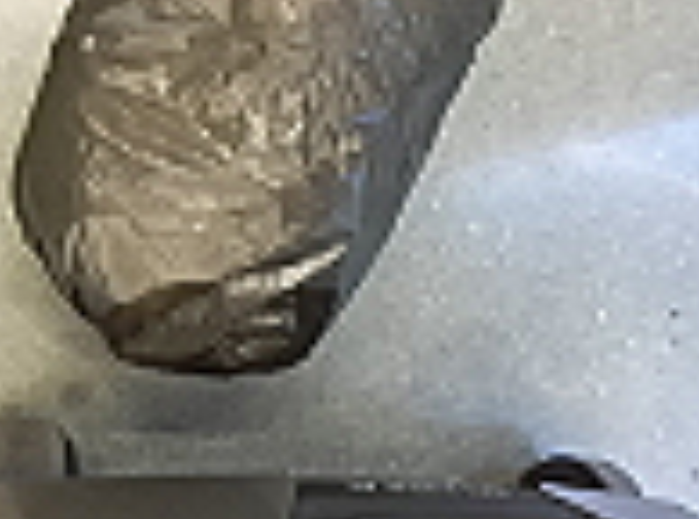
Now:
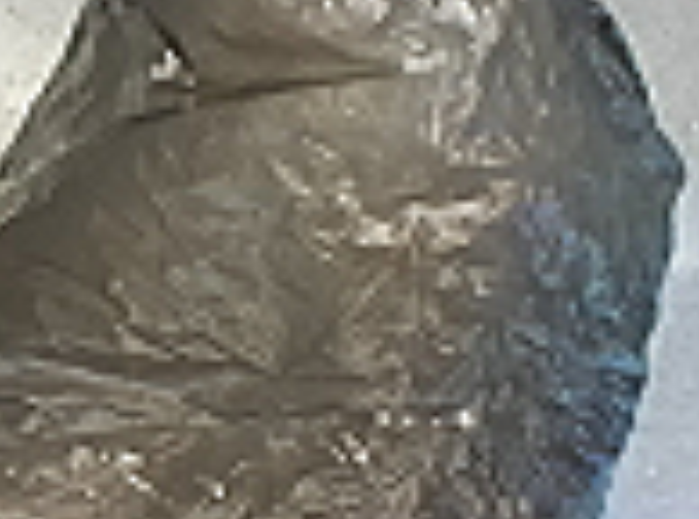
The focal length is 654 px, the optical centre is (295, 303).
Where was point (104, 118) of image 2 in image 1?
out of view
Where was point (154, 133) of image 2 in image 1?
out of view
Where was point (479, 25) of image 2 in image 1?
out of view
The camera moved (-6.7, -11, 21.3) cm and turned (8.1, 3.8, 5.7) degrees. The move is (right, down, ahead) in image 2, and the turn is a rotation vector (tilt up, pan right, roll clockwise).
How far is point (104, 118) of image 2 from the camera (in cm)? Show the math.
In image 1: out of view, so can't triangulate
Estimated depth ≈ 14.9 cm
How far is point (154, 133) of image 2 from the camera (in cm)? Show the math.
In image 1: out of view, so can't triangulate
Estimated depth ≈ 13.6 cm
